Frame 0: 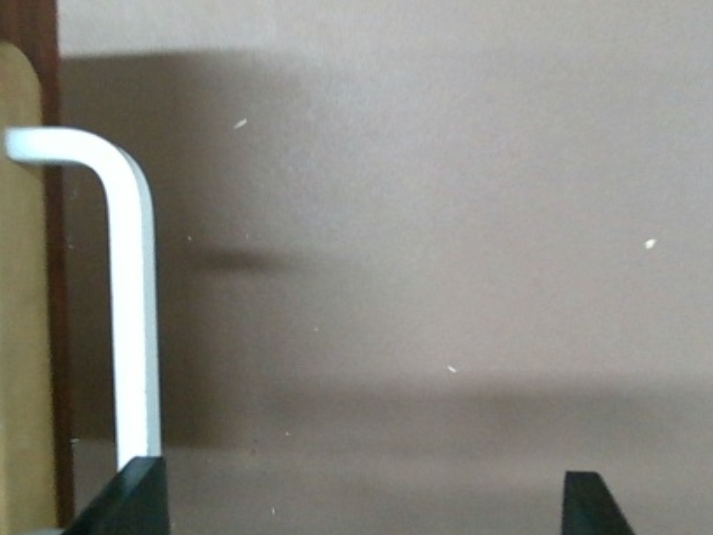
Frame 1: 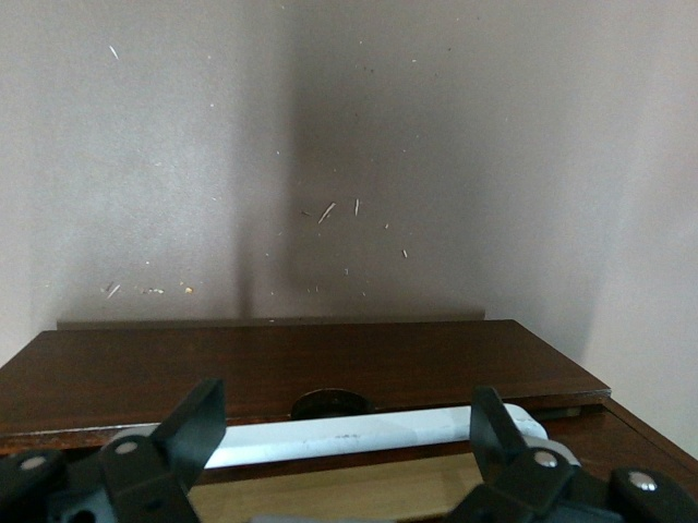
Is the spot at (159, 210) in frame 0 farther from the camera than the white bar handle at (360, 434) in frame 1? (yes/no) Yes.
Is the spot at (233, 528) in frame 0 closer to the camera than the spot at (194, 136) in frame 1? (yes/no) No.
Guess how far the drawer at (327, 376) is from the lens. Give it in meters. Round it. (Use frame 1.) About 0.23 m.
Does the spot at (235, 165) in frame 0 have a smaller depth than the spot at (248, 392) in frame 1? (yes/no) No.
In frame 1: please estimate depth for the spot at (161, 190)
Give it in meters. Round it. About 0.26 m.
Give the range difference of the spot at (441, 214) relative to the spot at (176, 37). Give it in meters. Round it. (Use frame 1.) About 0.07 m.
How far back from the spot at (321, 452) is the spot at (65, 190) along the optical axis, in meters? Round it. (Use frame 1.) About 0.09 m.
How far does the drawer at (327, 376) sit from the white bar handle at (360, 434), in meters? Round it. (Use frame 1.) About 0.07 m.
